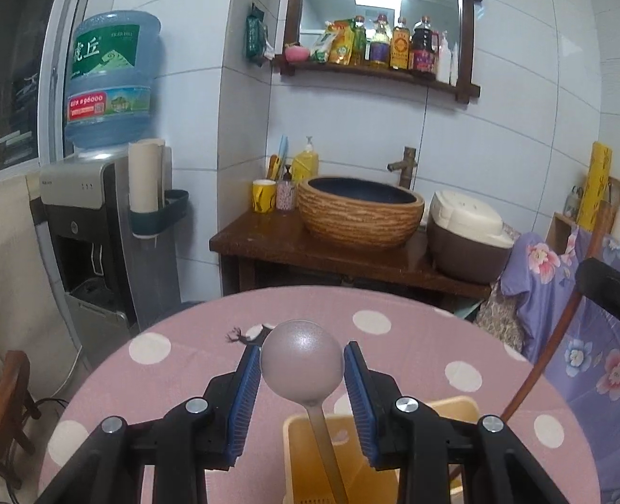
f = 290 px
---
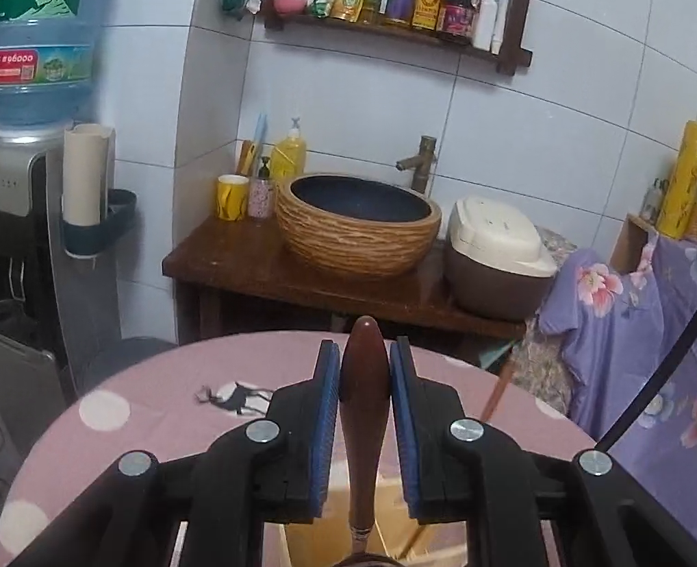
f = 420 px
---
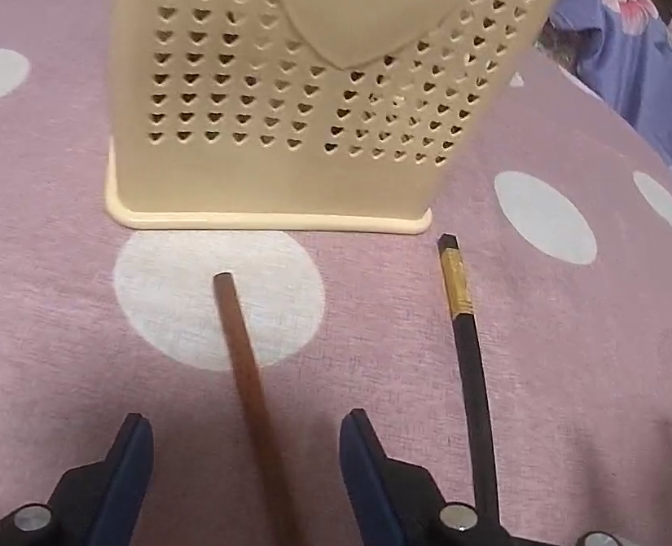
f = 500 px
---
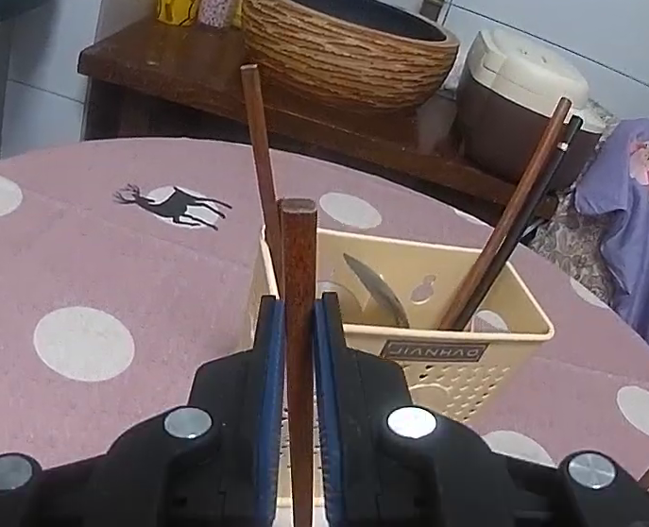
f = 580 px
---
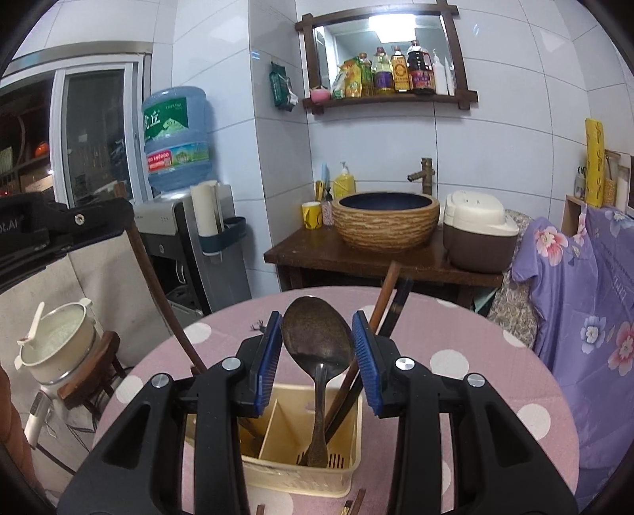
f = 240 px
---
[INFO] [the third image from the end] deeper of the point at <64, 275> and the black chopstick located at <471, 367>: the black chopstick located at <471, 367>
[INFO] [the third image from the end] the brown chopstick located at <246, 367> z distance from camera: 5.5 in
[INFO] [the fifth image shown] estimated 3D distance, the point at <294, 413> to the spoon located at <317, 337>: 5.0 in
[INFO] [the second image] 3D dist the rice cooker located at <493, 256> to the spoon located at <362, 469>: 27.3 in
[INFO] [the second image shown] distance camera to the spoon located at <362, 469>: 5.0 in
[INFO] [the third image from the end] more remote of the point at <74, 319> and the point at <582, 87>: the point at <582, 87>
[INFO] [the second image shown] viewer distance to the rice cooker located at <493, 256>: 29.8 in
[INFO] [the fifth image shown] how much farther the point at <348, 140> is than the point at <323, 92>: 5.6 in
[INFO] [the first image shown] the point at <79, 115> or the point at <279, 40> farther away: the point at <279, 40>
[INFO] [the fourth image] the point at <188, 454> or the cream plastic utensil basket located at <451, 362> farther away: the cream plastic utensil basket located at <451, 362>
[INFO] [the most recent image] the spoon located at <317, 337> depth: 4.4 in
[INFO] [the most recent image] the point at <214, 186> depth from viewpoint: 26.9 in
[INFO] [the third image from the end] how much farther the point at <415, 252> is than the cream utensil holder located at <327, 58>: 2.7 in
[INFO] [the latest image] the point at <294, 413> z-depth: 7.3 in
